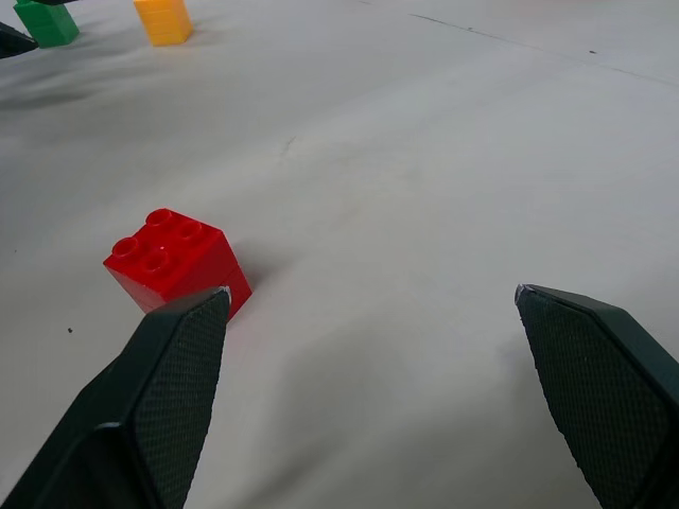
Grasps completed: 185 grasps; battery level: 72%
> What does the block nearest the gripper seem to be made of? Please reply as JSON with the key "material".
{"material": "plastic"}
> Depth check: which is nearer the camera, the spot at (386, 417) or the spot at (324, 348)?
The spot at (386, 417).
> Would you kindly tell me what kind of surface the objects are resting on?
They are resting on a smooth, pale grey-white surface with a few small marks.
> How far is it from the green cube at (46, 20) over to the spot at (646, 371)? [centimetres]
About 51.5 centimeters.
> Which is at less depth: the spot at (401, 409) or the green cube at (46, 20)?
The spot at (401, 409).
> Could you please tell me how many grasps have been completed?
185 grasps have been completed.
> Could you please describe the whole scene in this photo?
A red toy brick with round studs sits on a pale surface, close to the dark jaws of a gripper. Further back, at the top left, an orange-yellow block and a green block are partly in view. The rest of the surface is mostly bare, with a few small specks and marks.
